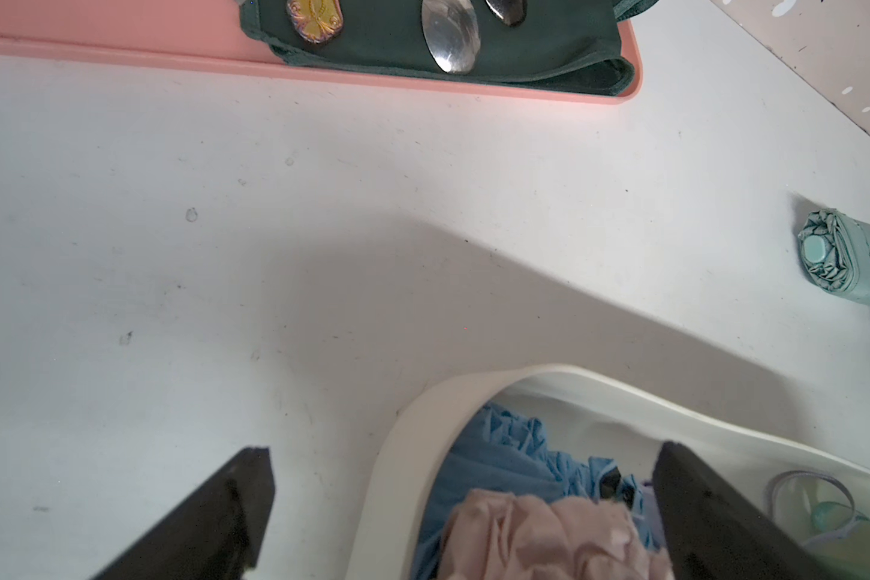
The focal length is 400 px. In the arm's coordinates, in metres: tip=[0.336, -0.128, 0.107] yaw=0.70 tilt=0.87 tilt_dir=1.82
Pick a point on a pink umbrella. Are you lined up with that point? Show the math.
Pink umbrella: pixel (550, 543)
Going straight down, the gripper lands at: (367, 416)
Error right in the image ≈ 0.021 m
Error up in the image ≈ -0.017 m
Image right, in the arm's axes = (cos(yaw), sin(yaw)) = (cos(0.70), sin(0.70)) = (0.765, 0.644)
Image up, in the arm's axes = (-sin(yaw), cos(yaw)) = (-0.644, 0.765)
Move = error right × image right + error up × image up = 0.021 × (0.765, 0.644) + (-0.017) × (-0.644, 0.765) = (0.027, 0.001) m
Target = tip + move = (0.336, -0.128) + (0.027, 0.001) = (0.363, -0.127) m
Length of the move = √(0.027² + 0.001²) = 0.027 m
Lined up (within 0.02 m)? 0.027 ≥ 0.02, so no
